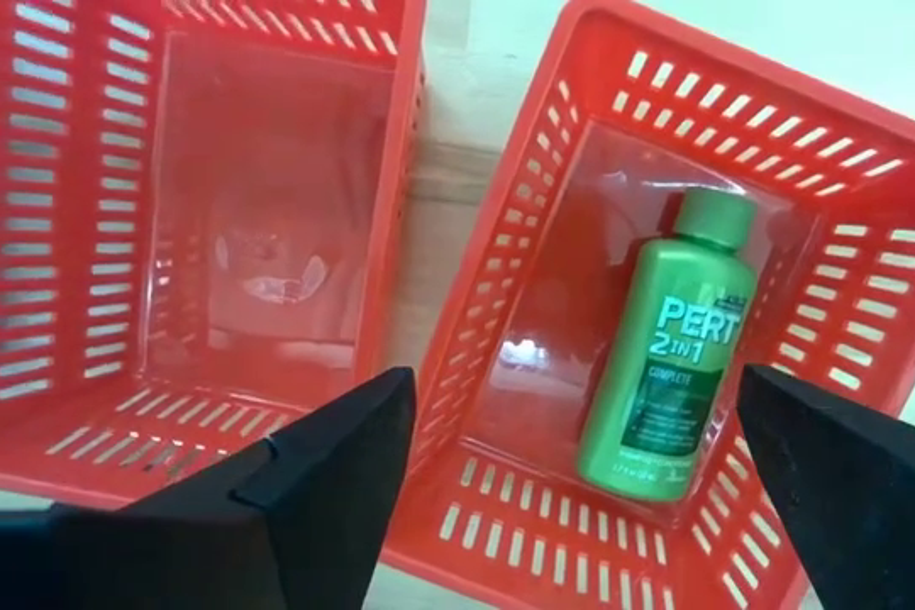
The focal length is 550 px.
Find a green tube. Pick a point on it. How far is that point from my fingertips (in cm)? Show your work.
Where the fingertips would meet: pixel (590, 396), depth ≈ 10.9 cm
Green tube: pixel (693, 287), depth ≈ 16.1 cm
Forward = object depth − fingertip depth = 16.1 − 10.9 = 5.2 cm
Right of the fingertips ≈ 3.5 cm
Down from the fingertips ≈ -2.3 cm
Total distance = √(forward² + right² + down²) = √(5.2² + 3.5² + (-2.3)²) = 6.7 cm
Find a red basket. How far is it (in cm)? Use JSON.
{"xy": [207, 129], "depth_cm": 18.7}
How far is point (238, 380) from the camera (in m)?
0.199
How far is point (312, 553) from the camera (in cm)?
6.7
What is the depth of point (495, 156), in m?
0.185
